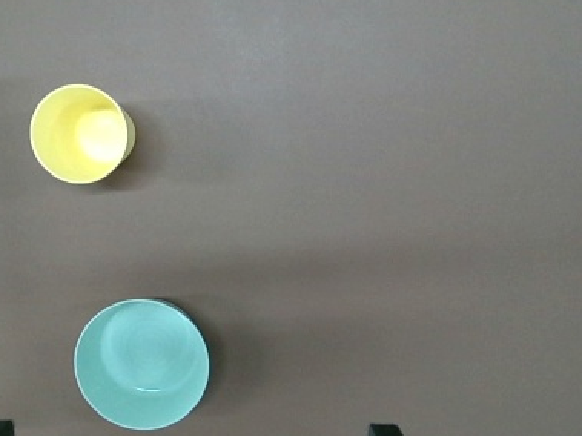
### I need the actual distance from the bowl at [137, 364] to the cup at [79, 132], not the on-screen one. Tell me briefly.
Straight line: 0.227 m.

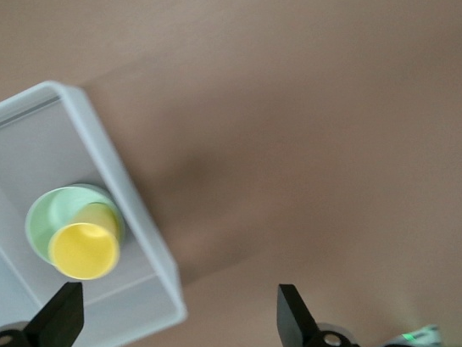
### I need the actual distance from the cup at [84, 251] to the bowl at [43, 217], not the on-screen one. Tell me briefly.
Straight line: 0.087 m.

